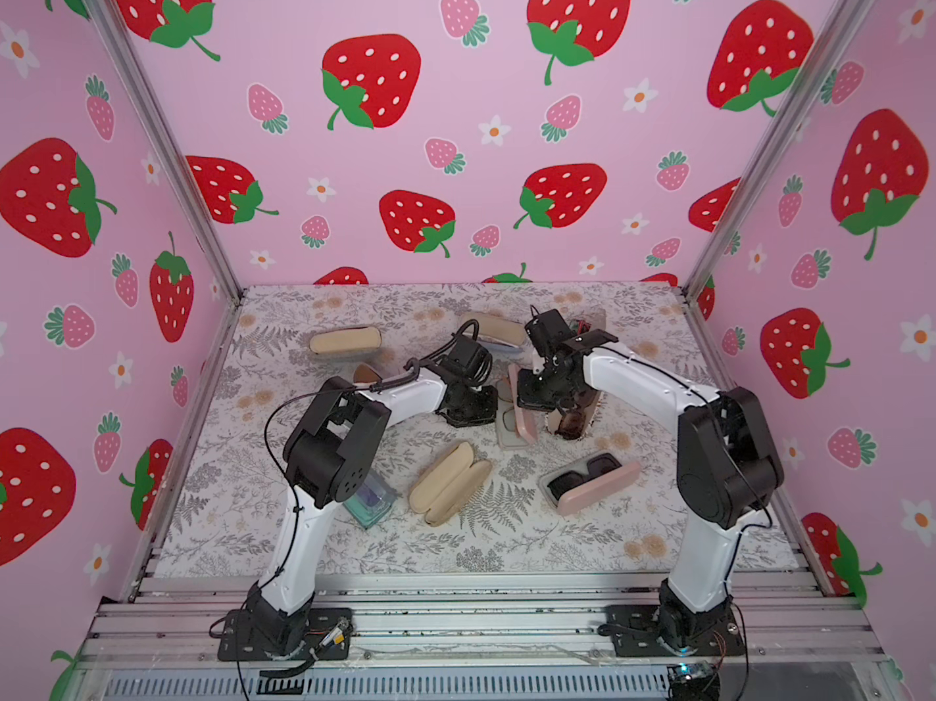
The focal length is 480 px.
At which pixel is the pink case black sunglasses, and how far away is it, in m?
(570, 487), 0.820 m
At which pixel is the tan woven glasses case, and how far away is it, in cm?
(454, 479), 91.3 cm
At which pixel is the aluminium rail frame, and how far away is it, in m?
(161, 638), 0.762 m
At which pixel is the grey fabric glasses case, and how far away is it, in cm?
(353, 345), 111.0 cm
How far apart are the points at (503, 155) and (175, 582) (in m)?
1.003
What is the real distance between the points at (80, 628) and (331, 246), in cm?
85.8
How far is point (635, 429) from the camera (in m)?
0.985
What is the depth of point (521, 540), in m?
0.847
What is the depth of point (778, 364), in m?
0.961
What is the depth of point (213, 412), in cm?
101.3
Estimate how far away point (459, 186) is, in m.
1.049
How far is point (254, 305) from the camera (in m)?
1.211
